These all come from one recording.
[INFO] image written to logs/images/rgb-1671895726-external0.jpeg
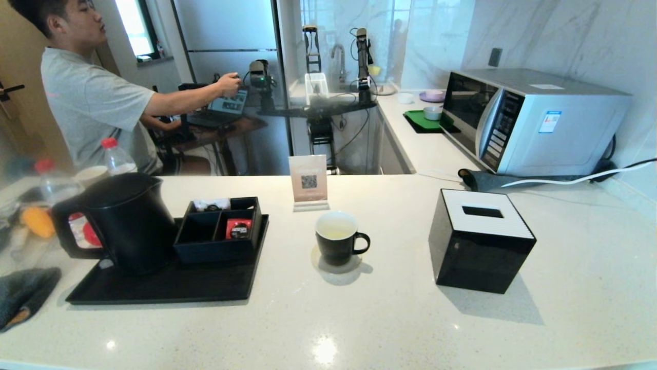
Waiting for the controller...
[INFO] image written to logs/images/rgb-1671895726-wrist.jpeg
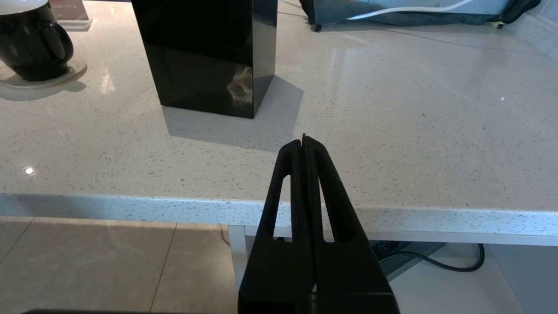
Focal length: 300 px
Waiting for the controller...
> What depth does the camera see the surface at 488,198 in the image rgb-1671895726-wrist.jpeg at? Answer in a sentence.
From the lens, the surface at 488,198 in the image rgb-1671895726-wrist.jpeg is about 11.8 inches away.
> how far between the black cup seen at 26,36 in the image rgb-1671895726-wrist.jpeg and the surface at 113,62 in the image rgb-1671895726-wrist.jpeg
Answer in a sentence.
In the real scene, the black cup seen at 26,36 in the image rgb-1671895726-wrist.jpeg and the surface at 113,62 in the image rgb-1671895726-wrist.jpeg are separated by 4.4 inches, point to point.
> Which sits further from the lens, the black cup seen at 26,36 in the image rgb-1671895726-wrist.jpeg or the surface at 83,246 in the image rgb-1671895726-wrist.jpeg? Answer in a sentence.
Between the surface at 83,246 in the image rgb-1671895726-wrist.jpeg and the black cup seen at 26,36 in the image rgb-1671895726-wrist.jpeg, the one lying at greater depth is the surface at 83,246 in the image rgb-1671895726-wrist.jpeg.
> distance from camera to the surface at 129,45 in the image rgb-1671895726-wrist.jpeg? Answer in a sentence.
The surface at 129,45 in the image rgb-1671895726-wrist.jpeg has a depth from the camera of 20.7 inches.
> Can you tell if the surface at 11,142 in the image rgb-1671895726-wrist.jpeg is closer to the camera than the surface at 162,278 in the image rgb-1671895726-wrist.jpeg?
Yes.
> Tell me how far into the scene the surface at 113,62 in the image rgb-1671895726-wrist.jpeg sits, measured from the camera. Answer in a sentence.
The surface at 113,62 in the image rgb-1671895726-wrist.jpeg sits 18.9 inches from the camera.
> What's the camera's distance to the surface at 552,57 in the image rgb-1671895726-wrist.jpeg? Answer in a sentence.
The depth of the surface at 552,57 in the image rgb-1671895726-wrist.jpeg is 21.9 inches.
